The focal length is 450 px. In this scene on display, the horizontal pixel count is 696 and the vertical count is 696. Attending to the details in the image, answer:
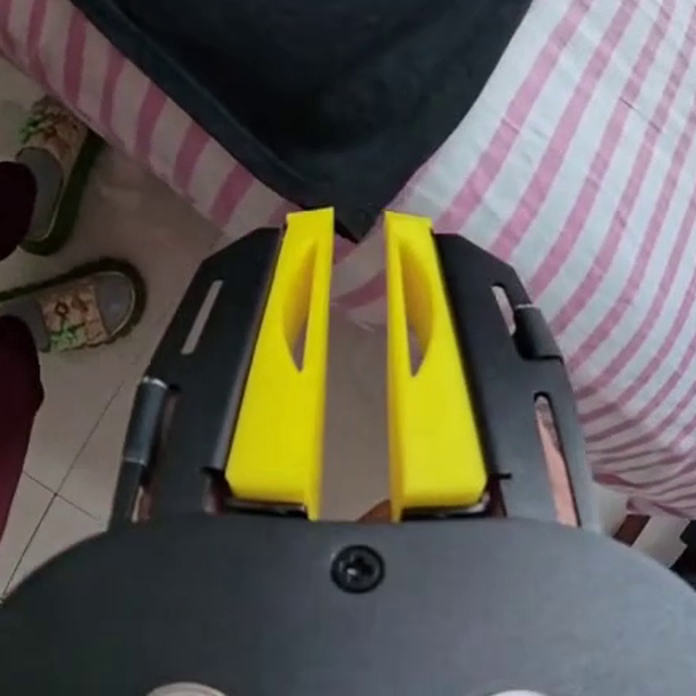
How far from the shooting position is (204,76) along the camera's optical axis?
21.8 cm

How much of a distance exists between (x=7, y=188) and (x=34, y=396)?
0.321 metres

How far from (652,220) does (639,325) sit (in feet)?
0.290

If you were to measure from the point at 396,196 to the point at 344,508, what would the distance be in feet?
3.249

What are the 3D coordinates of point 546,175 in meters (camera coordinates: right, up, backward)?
(0.137, 0.112, -0.273)

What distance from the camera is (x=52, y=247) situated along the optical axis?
2.448ft

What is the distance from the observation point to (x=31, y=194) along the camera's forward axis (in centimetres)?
60.9

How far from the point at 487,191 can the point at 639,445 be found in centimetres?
33.7

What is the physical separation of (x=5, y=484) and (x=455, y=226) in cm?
56.0

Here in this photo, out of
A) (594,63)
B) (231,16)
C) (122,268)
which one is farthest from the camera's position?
(122,268)

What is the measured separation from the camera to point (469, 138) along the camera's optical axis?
10.00 inches

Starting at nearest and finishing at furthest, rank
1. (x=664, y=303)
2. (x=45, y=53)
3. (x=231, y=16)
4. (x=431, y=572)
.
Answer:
1. (x=431, y=572)
2. (x=231, y=16)
3. (x=45, y=53)
4. (x=664, y=303)

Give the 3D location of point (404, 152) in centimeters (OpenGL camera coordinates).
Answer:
(3.3, 11.3, -24.5)

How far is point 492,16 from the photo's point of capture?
0.235m

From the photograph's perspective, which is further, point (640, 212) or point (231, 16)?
point (640, 212)

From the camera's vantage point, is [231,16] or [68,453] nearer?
[231,16]

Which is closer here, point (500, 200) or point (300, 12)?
point (300, 12)

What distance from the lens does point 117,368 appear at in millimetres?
875

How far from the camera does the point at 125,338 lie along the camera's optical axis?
862mm

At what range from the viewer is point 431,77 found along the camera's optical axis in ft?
0.774

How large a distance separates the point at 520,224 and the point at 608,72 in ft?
0.550

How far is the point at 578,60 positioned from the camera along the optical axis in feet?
0.888

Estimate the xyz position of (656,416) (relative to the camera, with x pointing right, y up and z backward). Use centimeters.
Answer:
(29.7, -8.5, -38.5)
